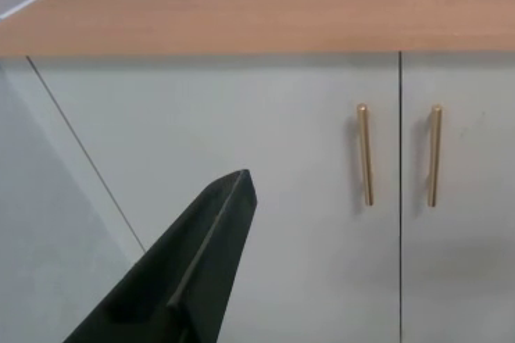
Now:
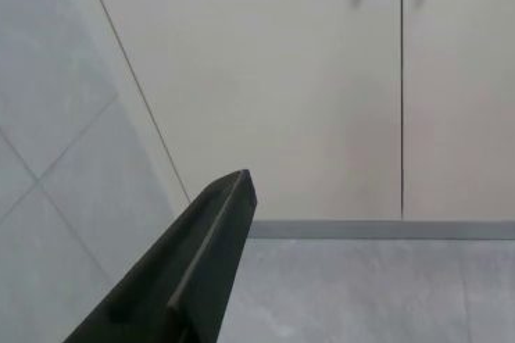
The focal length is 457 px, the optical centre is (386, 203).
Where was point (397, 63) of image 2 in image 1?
[396, 252]
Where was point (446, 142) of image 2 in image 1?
[442, 302]
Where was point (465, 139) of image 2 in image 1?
[461, 300]
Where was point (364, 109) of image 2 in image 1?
[365, 281]
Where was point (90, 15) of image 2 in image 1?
[105, 220]
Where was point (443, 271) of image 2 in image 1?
out of view
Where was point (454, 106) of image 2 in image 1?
[450, 279]
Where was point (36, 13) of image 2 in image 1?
[57, 244]
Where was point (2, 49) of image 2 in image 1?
[29, 296]
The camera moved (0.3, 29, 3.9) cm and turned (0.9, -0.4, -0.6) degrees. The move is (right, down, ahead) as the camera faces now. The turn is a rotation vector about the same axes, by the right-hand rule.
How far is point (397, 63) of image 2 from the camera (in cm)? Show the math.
Same point in image 1: (396, 252)
Lens distortion: small
Without the rotation = (396, 252) rotated by (-0.9, 0.4, 0.6) degrees = (399, 259)
Parallax in y = 259 − 63 = 196 px
Pixels from centre = 259 − 203 = 56 px
Depth = (focal length × move down − pixels from centre × move ahead) ÷ parallax = (457 × 29 − 56 × 3.9) ÷ 196 = (13253 − 218.4) ÷ 196 = 13034.6 ÷ 196 = 66.5 cm
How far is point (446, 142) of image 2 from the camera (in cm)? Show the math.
Same point in image 1: (442, 302)
Lens distortion: small
Without the rotation = (442, 302) rotated by (-0.9, 0.4, 0.6) degrees = (444, 310)
Parallax in y = 310 − 142 = 168 px
Pixels from centre = 310 − 203 = 107 px
Depth = (focal length × move down − pixels from centre × move ahead) ÷ parallax = (457 × 29 − 107 × 3.9) ÷ 168 = (13253 − 417.3) ÷ 168 = 12835.7 ÷ 168 = 76.4 cm
